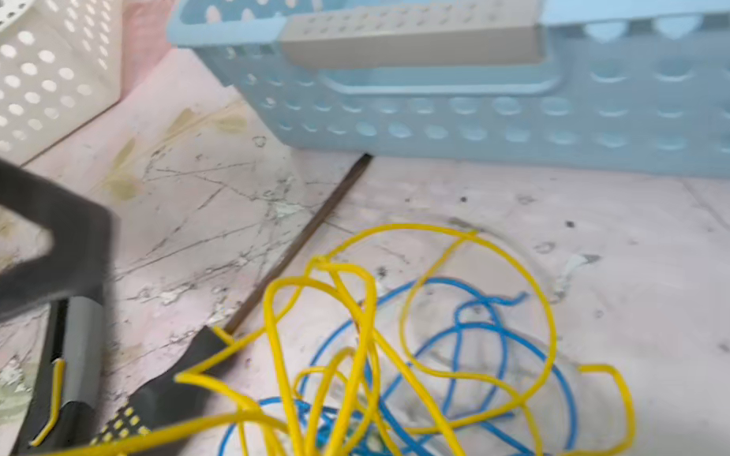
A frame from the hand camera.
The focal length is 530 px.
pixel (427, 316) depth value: 19.8 cm
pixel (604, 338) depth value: 17.4 cm
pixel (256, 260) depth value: 23.9 cm
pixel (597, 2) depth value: 12.6 cm
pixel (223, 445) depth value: 20.0 cm
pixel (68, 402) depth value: 21.4 cm
